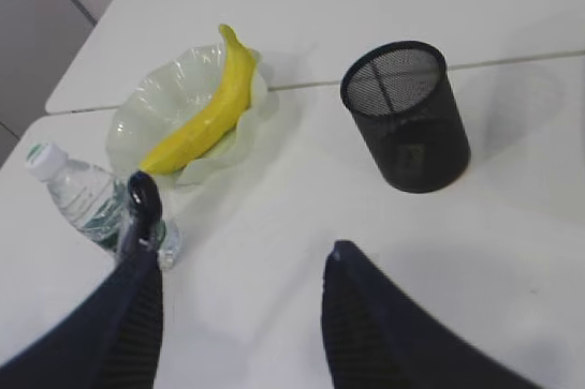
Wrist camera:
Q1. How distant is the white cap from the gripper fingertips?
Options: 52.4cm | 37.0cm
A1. 37.0cm

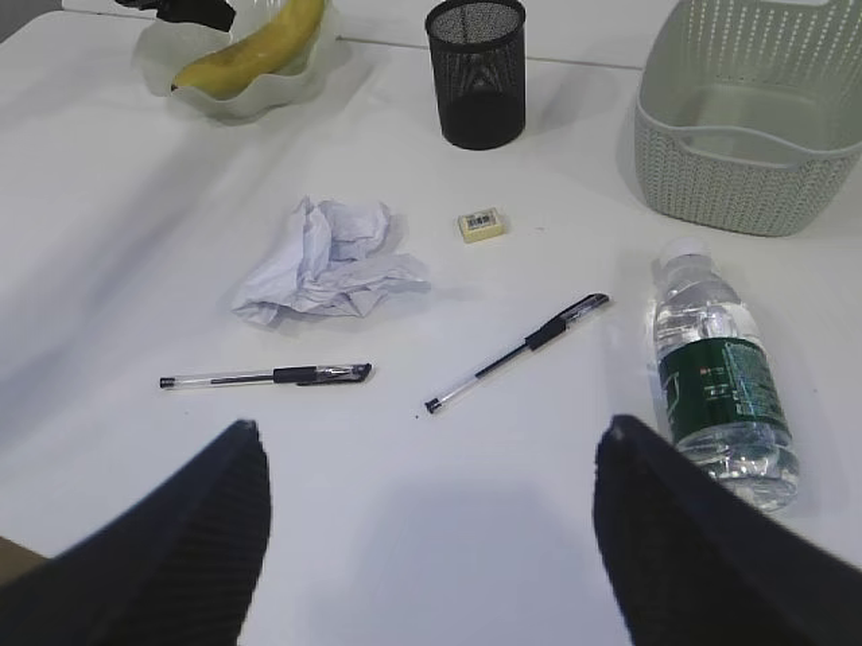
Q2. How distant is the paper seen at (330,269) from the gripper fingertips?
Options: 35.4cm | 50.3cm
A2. 35.4cm

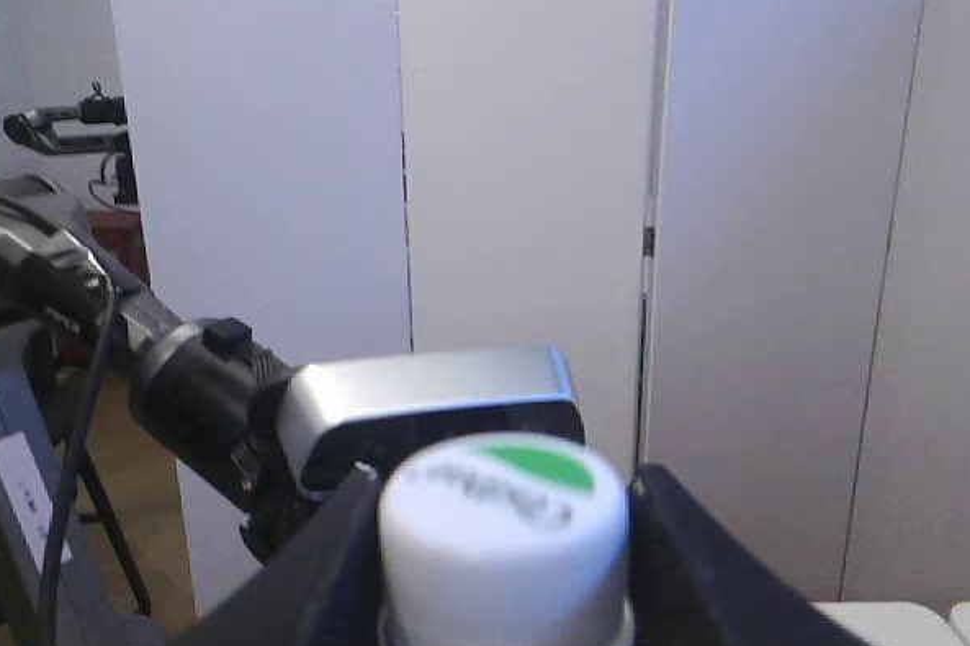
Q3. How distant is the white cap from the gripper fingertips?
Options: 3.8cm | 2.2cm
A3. 2.2cm

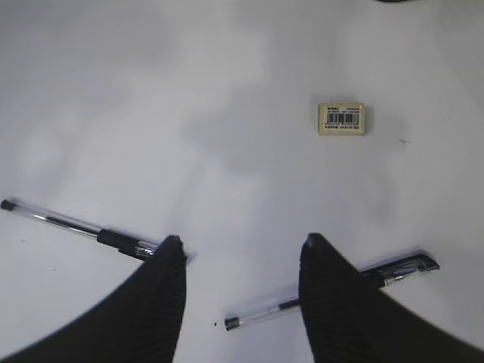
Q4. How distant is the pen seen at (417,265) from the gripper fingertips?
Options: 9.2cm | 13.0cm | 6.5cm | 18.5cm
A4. 18.5cm

